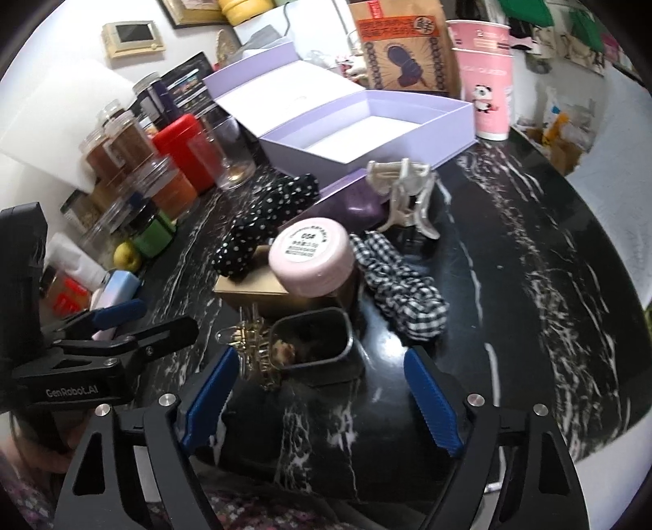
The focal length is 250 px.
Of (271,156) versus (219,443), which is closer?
(219,443)

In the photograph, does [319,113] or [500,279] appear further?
[319,113]

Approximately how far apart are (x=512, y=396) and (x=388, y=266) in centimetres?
12.0

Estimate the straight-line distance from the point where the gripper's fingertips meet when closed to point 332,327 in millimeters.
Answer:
45

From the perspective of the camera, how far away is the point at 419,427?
0.117 metres

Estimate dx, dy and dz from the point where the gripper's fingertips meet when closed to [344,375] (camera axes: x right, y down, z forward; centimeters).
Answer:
(1.3, 2.2, 1.3)

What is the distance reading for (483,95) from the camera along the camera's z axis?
207 millimetres

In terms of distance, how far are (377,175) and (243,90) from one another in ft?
1.495

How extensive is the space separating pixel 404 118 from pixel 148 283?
485mm

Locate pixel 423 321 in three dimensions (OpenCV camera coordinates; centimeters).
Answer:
(5.6, 2.4, 12.8)

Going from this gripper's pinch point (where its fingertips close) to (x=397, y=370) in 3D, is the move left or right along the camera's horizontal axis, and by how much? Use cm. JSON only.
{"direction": "right", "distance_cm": 4.6}

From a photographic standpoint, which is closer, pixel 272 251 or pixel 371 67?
pixel 272 251

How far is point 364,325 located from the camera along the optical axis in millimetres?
169

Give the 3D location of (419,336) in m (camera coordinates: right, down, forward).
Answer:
(0.056, 0.033, 0.133)

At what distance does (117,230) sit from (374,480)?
48.7cm

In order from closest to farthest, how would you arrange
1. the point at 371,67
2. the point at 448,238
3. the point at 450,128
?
the point at 448,238
the point at 450,128
the point at 371,67

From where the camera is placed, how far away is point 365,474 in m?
0.110

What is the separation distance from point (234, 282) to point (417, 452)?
0.551ft

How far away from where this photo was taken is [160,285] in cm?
29.4

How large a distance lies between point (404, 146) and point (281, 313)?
191 mm

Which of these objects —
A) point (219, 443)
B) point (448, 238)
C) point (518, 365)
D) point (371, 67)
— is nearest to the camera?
point (518, 365)

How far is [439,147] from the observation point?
0.234 m

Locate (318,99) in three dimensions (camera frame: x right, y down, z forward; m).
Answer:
(-0.005, -0.310, 0.356)

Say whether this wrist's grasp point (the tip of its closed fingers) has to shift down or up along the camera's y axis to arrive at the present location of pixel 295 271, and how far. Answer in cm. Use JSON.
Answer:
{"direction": "up", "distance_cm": 4.0}

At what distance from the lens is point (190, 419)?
0.063 metres

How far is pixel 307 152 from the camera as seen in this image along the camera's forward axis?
0.772 feet

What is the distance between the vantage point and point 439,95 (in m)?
0.300
